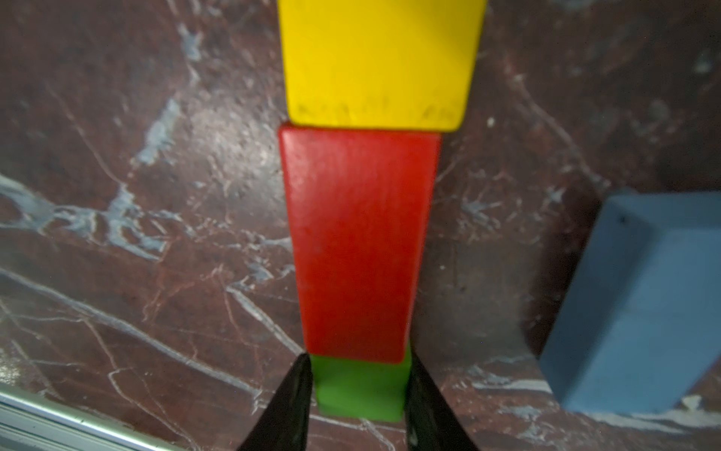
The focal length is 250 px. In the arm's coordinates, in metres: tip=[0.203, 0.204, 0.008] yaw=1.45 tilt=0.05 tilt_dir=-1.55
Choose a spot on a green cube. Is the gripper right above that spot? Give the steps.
Green cube: pixel (361, 391)
Spot straight below the gripper: (356, 365)
Error right in the image ≈ 0.003 m
Error up in the image ≈ 0.003 m
Image right, in the arm's axes = (cos(yaw), sin(yaw)) = (cos(1.45), sin(1.45)) = (0.121, 0.993)
Image up, in the arm's axes = (-sin(yaw), cos(yaw)) = (-0.993, 0.121)
Move = error right × image right + error up × image up = 0.003 × (0.121, 0.993) + 0.003 × (-0.993, 0.121) = (-0.003, 0.003) m
Target = tip + move = (0.203, 0.204) + (-0.003, 0.003) = (0.200, 0.207) m
Distance to move = √((-0.003)² + 0.003²) = 0.004 m
Lined up (within 0.02 m)? 0.004 < 0.02, so yes
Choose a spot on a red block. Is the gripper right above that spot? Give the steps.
Red block: pixel (356, 242)
Spot straight below the gripper: (356, 365)
Error right in the image ≈ 0.001 m
Error up in the image ≈ 0.060 m
Image right, in the arm's axes = (cos(yaw), sin(yaw)) = (cos(1.45), sin(1.45)) = (0.121, 0.993)
Image up, in the arm's axes = (-sin(yaw), cos(yaw)) = (-0.993, 0.121)
Move = error right × image right + error up × image up = 0.001 × (0.121, 0.993) + 0.060 × (-0.993, 0.121) = (-0.059, 0.008) m
Target = tip + move = (0.203, 0.204) + (-0.059, 0.008) = (0.144, 0.212) m
Distance to move = √((-0.059)² + 0.008²) = 0.060 m
Lined up (within 0.02 m)? 0.060 ≥ 0.02, so no
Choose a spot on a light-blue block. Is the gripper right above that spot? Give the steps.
Light-blue block: pixel (640, 304)
Spot straight below the gripper: (356, 365)
Error right in the image ≈ 0.065 m
Error up in the image ≈ 0.046 m
Image right, in the arm's axes = (cos(yaw), sin(yaw)) = (cos(1.45), sin(1.45)) = (0.121, 0.993)
Image up, in the arm's axes = (-sin(yaw), cos(yaw)) = (-0.993, 0.121)
Move = error right × image right + error up × image up = 0.065 × (0.121, 0.993) + 0.046 × (-0.993, 0.121) = (-0.038, 0.070) m
Target = tip + move = (0.203, 0.204) + (-0.038, 0.070) = (0.165, 0.274) m
Distance to move = √((-0.038)² + 0.070²) = 0.080 m
Lined up (within 0.02 m)? 0.080 ≥ 0.02, so no
